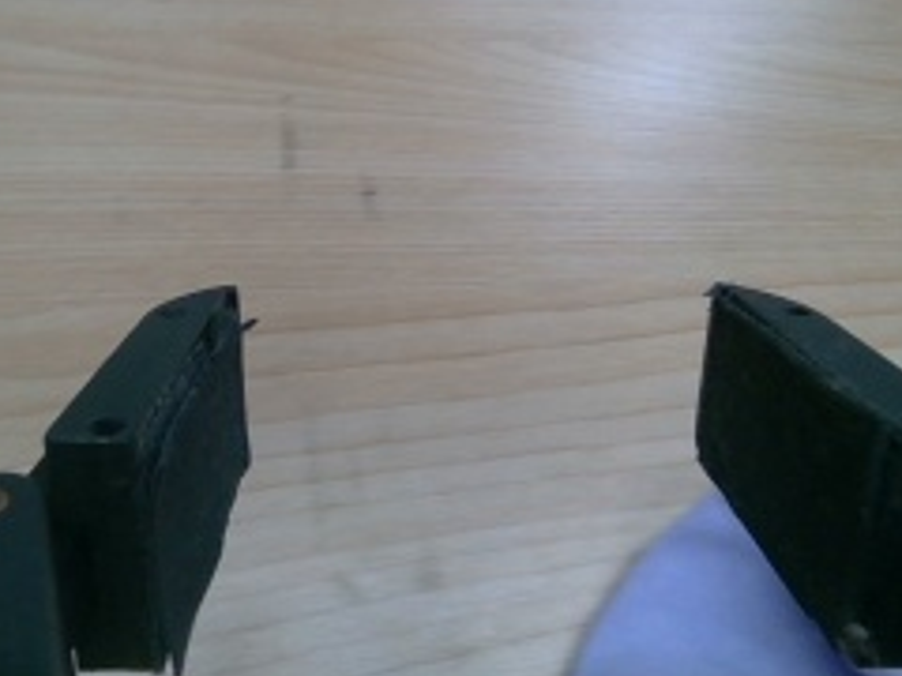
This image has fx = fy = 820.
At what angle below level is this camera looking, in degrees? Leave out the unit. 55
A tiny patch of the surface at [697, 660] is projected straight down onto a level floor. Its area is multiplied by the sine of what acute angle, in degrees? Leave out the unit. 74
